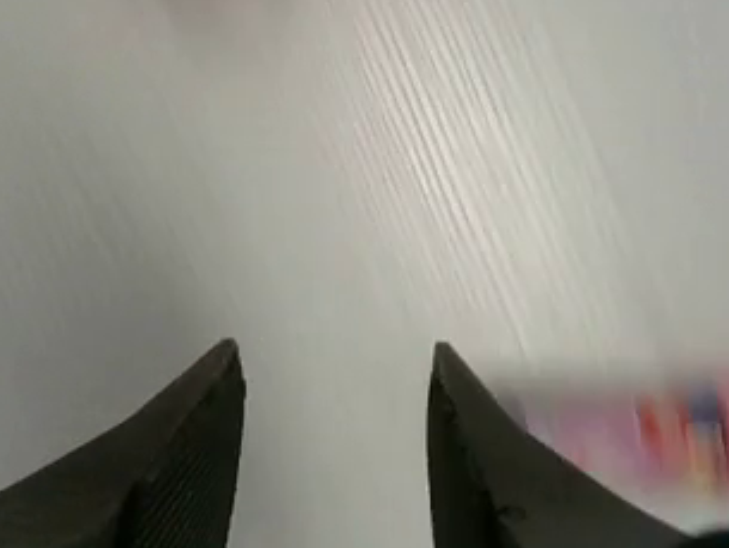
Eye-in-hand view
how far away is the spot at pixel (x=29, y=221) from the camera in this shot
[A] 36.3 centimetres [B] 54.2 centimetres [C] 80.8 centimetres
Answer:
A
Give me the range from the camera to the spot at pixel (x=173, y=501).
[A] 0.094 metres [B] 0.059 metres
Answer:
A
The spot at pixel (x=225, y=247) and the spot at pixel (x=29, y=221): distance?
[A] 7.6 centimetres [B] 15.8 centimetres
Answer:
A
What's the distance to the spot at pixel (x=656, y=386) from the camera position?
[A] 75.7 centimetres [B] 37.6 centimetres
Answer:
B
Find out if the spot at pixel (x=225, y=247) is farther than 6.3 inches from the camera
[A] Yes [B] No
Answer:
A
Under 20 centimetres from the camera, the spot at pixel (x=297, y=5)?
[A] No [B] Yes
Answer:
A
